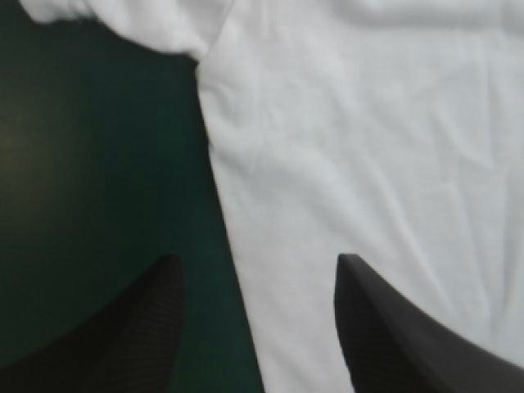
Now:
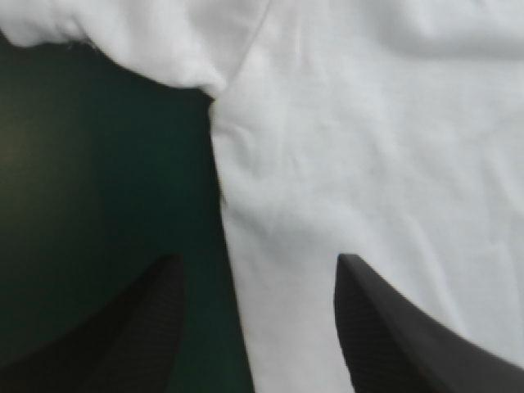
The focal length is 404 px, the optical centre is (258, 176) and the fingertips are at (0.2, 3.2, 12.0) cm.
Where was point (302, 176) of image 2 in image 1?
[276, 125]
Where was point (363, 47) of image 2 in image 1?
[322, 18]
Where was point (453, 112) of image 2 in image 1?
[401, 72]
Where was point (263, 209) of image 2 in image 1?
[244, 152]
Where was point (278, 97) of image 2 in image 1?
[252, 60]
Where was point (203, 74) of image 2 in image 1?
[188, 42]
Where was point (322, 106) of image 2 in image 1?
[290, 68]
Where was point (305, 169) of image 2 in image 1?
[278, 120]
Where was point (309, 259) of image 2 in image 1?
[285, 195]
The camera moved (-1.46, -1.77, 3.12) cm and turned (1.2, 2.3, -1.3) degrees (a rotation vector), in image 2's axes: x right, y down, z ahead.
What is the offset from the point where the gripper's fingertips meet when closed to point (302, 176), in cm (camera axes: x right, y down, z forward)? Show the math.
Same point in image 1: (276, 125)
Lens distortion: small
Corrected for the turn = (276, 125) rotated by (-1.2, -2.3, 1.3) degrees = (261, 134)
Shift in y = 134 − 176 = -42 px
Pixels from centre = 134 − 176 = -42 px
Depth = (focal length × move down − pixels from centre × move ahead) ÷ shift = (404 × (-1.77) − (-42) × 3.12) ÷ (-42) = (-715.08 − (-131.04)) ÷ (-42) = -584.04 ÷ (-42) = 13.9 cm
Right of the camera = (x − centre x) × depth ÷ focal length = (302 − 258) × 13.9 ÷ 404 = 1.5 cm
Down from the camera = (y − centre y) × depth ÷ focal length = (176 − 176) × 13.9 ÷ 404 = 0.0 cm
Offset = (right, down, depth) − fingertips = (1.5, 0.0, 13.9) − (0.2, 3.2, 12.0) = (1.3, -3.2, 1.9) cm
Between the fingers? no
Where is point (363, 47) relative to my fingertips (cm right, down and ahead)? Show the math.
Same point in image 1: (322, 18)
Lens distortion: small
Corrected for the turn = (322, 18) rotated by (-1.2, -2.3, 1.3) degrees = (308, 30)
Shift in x = 308 − 363 = -55 px
Pixels from centre = 308 − 258 = 50 px
Depth = (focal length × move right − pixels from centre × move ahead) ÷ shift = (404 × (-1.46) − 50 × 3.12) ÷ (-55) = (-589.84 − 156) ÷ (-55) = -745.84 ÷ (-55) = 13.6 cm
Right of the camera = (x − centre x) × depth ÷ focal length = (363 − 258) × 13.6 ÷ 404 = 3.5 cm
Down from the camera = (y − centre y) × depth ÷ focal length = (47 − 176) × 13.6 ÷ 404 = -4.3 cm
Offset = (right, down, depth) − fingertips = (3.5, -4.3, 13.6) − (0.2, 3.2, 12.0) = (3.3, -7.5, 1.6) cm
Between the fingers? no
